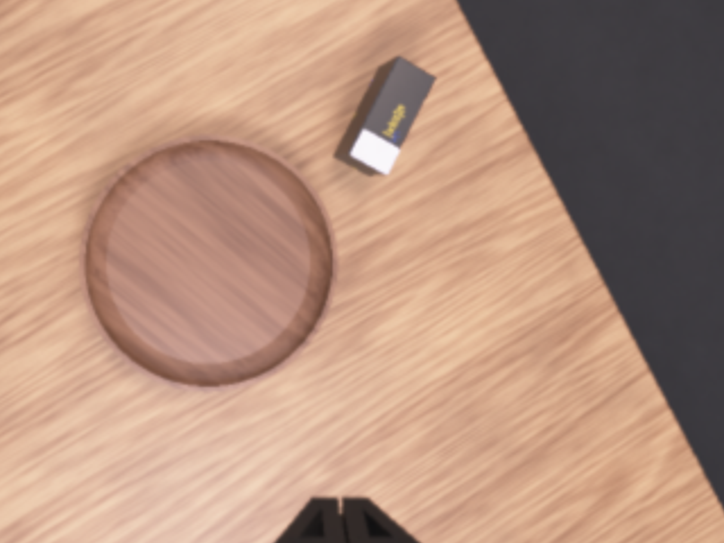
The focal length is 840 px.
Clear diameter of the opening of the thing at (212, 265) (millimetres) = 128
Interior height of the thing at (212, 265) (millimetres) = 13
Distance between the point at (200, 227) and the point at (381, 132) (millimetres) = 107
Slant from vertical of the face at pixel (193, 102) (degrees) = 90
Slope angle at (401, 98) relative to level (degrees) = 0
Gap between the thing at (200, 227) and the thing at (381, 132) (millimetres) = 21
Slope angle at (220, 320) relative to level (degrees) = 0
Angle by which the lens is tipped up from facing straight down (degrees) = 15
